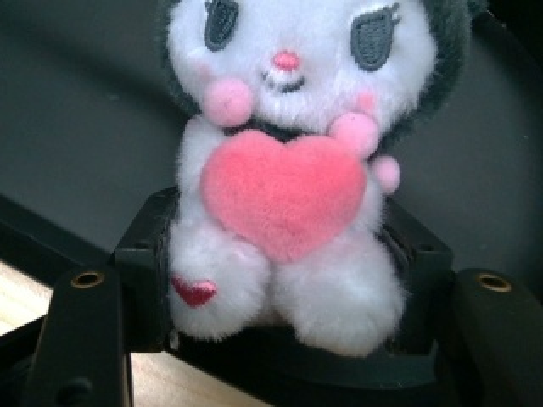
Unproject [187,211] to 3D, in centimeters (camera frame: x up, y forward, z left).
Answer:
(-0.2, 7.4, 1.7)

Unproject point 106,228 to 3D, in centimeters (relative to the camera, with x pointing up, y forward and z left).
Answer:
(-0.8, 12.1, 5.6)

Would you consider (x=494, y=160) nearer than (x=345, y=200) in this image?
No

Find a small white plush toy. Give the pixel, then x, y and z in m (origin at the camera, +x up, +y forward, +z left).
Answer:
(285,170), at (0.006, 0.062, -0.002)

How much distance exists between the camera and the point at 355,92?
0.065 m

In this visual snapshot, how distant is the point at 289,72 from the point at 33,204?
104 millimetres

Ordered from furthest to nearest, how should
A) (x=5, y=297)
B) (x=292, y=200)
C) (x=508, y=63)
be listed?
(x=508, y=63)
(x=5, y=297)
(x=292, y=200)

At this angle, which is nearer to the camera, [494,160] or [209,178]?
[209,178]

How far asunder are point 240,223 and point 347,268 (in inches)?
0.79

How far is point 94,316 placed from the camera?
0.184 ft

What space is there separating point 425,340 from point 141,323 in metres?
0.059

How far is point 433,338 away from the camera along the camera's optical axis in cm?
7.9

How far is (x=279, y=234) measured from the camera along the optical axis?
6.4cm

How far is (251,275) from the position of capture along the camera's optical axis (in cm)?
6.6

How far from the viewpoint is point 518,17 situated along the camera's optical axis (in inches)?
5.38

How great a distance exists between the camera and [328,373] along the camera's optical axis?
0.123 meters

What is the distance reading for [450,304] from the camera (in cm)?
7.2

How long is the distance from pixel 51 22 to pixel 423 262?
0.474ft
